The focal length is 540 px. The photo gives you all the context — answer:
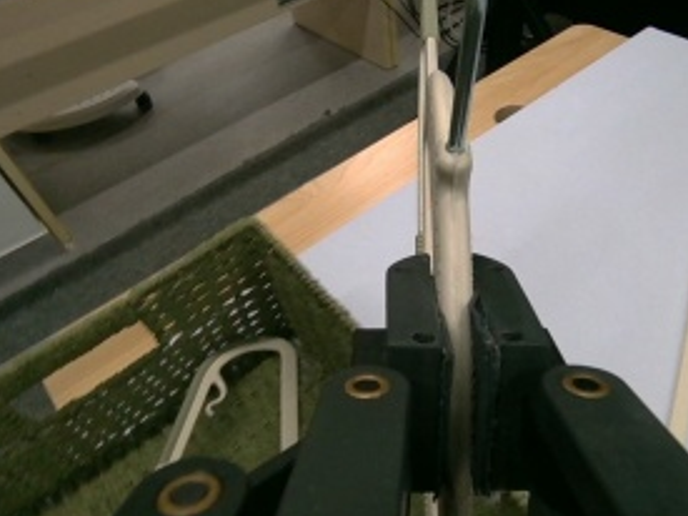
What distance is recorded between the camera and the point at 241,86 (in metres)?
1.892

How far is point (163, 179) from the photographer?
1603 mm

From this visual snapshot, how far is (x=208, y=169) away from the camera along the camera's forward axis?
161.1 cm

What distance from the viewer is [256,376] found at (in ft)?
1.340

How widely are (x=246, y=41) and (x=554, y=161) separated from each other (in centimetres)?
182.8

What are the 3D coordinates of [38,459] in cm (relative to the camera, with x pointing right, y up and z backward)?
(-19.0, -12.6, -35.1)

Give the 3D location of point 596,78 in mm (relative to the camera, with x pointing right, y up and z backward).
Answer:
(298, 211, -619)

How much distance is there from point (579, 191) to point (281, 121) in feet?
4.403

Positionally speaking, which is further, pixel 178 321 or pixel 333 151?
pixel 333 151

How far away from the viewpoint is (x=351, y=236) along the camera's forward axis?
50.3 centimetres

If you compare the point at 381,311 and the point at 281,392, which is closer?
the point at 281,392

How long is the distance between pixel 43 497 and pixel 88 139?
164.4 cm

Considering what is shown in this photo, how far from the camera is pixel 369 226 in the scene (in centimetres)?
50.8

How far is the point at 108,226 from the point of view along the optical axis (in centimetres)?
149.7

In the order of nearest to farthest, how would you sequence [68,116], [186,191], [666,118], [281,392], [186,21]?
1. [281,392]
2. [666,118]
3. [186,21]
4. [186,191]
5. [68,116]

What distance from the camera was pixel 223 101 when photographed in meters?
1.841

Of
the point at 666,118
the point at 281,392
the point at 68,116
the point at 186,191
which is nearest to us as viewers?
the point at 281,392

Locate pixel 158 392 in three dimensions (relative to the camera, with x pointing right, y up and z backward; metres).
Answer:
(-0.127, -0.093, -0.385)

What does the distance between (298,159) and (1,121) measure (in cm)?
70.7

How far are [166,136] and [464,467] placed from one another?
1.807 m

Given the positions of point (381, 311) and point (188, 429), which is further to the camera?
point (381, 311)

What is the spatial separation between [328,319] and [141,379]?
0.140 m

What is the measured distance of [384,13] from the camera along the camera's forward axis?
170.7 cm
